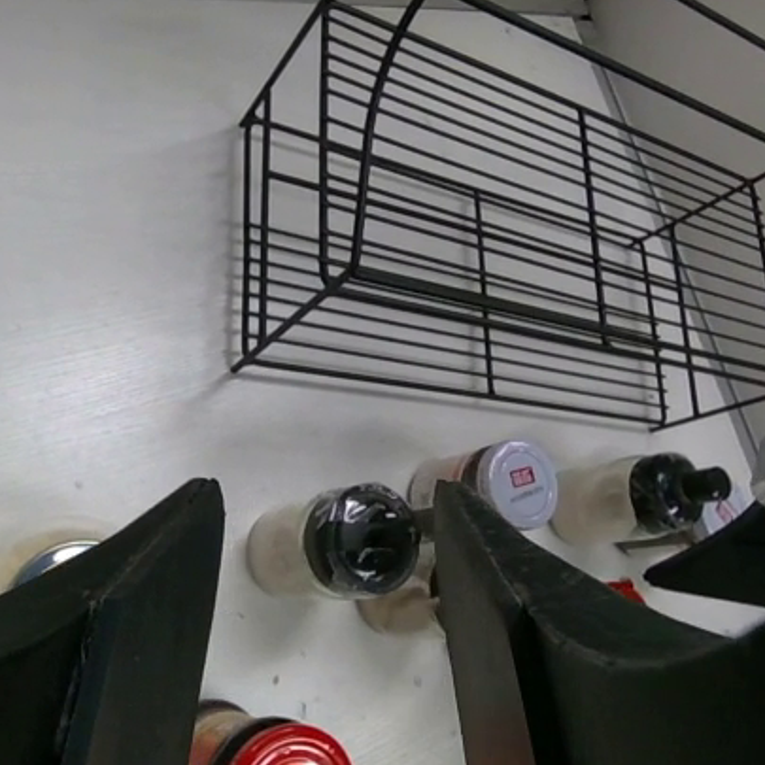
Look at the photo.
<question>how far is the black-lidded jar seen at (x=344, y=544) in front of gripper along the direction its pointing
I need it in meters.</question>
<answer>0.110 meters</answer>
